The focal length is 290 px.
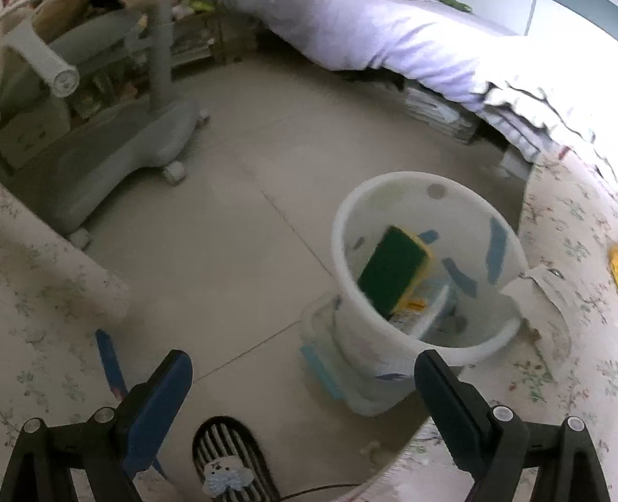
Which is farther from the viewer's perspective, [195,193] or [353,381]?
[195,193]

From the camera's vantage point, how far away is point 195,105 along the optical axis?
82.2 centimetres

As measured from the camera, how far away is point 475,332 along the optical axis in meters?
0.27

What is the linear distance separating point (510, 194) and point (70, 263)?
3.485ft

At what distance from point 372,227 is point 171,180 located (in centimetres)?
59.6

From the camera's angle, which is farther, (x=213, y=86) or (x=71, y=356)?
(x=213, y=86)

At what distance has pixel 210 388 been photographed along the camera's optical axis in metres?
0.44

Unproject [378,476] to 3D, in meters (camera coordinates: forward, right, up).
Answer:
(0.159, 0.051, -0.159)

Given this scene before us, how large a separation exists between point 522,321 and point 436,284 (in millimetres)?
161

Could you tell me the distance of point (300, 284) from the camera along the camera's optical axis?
1.842 feet

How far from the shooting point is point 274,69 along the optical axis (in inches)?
46.39

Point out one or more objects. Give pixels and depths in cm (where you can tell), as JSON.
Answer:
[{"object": "striped slipper", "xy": [231, 461], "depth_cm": 32.5}, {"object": "white bin", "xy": [428, 217], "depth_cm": 31.6}, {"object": "floral-clothed table", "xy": [566, 312]}, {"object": "bed", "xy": [400, 46], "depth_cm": 63.6}]

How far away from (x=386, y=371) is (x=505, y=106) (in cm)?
55.8

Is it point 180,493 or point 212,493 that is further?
point 180,493

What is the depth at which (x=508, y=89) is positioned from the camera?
0.41 m

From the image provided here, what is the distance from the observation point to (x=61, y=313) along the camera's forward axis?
31.9 cm

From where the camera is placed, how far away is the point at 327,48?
2.879 feet

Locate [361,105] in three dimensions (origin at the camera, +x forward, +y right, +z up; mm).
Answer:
(968, 190, 534)
